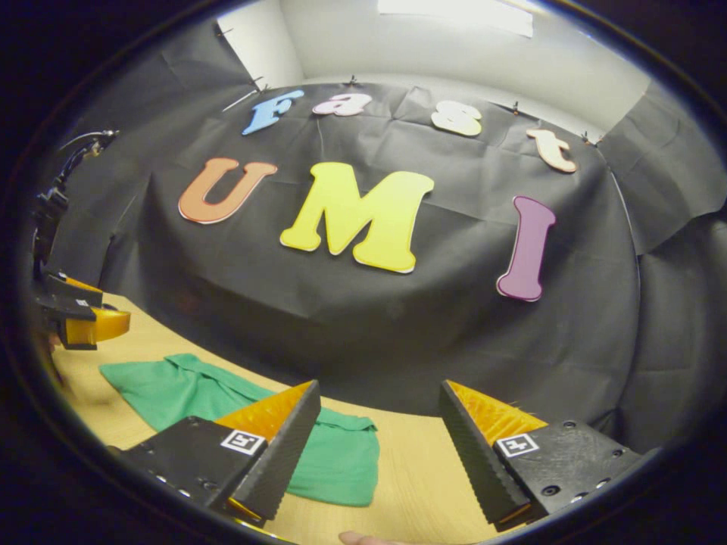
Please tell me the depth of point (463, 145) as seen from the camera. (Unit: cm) Around 66.2 centimetres
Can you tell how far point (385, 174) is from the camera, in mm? Around 629 millimetres
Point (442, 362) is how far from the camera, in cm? Around 49.6 centimetres
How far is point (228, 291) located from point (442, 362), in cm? Around 55.4 centimetres
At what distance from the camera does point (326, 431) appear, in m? Around 0.299 metres
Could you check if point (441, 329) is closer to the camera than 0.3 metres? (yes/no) No
